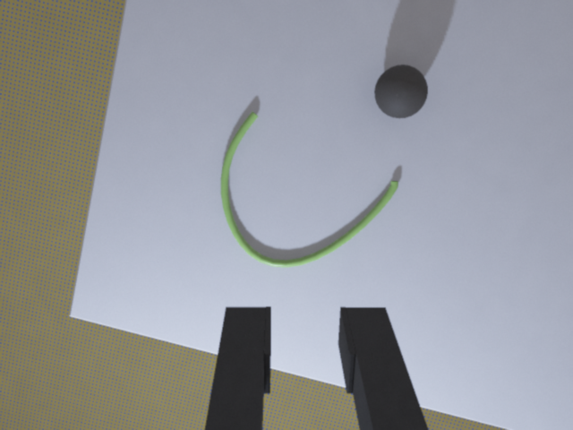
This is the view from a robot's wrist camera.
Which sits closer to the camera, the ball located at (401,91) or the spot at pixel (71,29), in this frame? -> ball located at (401,91)
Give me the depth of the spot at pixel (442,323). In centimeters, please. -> 48.0
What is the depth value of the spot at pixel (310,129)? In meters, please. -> 0.451
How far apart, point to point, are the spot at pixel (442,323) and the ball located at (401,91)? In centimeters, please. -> 22.0
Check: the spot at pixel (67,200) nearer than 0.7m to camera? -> no
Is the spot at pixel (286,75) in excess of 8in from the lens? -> yes
